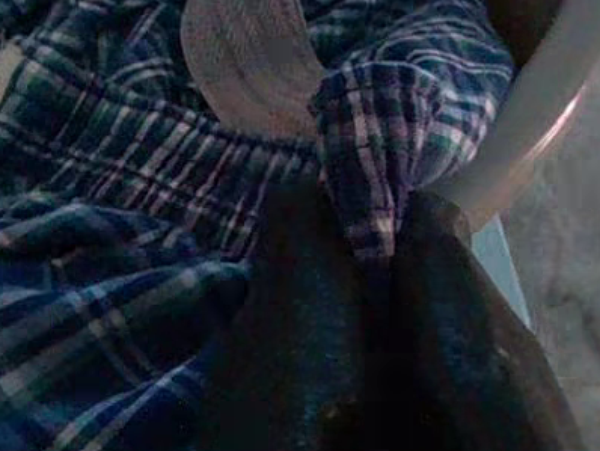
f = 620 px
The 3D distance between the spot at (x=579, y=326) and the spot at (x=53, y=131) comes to 66.0 cm.
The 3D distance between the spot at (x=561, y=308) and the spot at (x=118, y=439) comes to 69.9 cm.
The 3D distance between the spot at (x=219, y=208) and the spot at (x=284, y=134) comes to 2.4 cm.
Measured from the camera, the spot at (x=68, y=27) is 18.2 cm away.
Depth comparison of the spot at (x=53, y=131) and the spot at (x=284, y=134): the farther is the spot at (x=53, y=131).
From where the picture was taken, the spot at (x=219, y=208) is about 14.7 cm away.
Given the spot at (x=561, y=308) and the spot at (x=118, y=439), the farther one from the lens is the spot at (x=561, y=308).
